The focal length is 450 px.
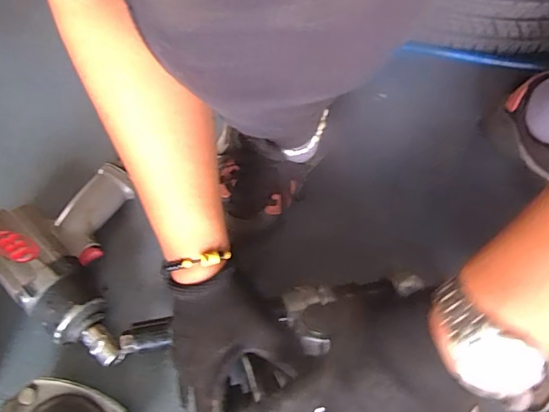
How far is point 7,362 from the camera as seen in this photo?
1.487 feet

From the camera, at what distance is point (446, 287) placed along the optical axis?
0.28m

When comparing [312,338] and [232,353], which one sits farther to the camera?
[312,338]

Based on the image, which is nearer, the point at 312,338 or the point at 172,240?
the point at 172,240

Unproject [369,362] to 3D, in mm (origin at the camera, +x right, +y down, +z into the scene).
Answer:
(58, 98, 286)

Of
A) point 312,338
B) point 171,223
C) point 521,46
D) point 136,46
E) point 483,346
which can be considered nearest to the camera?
point 483,346

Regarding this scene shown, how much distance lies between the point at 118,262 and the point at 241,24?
1.337 ft

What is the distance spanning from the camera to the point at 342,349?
30.0 cm

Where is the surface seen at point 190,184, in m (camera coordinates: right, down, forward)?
(-0.067, -0.016, 0.352)

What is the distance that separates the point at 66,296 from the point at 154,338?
9.9 centimetres

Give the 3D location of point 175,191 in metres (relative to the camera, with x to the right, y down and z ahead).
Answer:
(-0.079, -0.011, 0.349)

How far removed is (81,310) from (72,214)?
0.391 feet

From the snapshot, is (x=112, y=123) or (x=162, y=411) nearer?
(x=112, y=123)

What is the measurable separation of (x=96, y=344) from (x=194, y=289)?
0.473 feet

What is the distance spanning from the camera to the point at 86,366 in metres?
0.45

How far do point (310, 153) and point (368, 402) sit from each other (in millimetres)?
270

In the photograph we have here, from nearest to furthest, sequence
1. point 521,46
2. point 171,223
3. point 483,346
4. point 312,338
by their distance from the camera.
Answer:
point 483,346 → point 171,223 → point 312,338 → point 521,46

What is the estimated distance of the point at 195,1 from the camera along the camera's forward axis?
0.541 feet

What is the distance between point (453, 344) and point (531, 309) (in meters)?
0.04

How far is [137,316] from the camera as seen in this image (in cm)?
50.1

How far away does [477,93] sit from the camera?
25.49 inches

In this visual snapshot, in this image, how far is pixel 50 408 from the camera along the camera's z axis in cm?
40.7

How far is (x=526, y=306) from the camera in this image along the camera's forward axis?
0.802ft
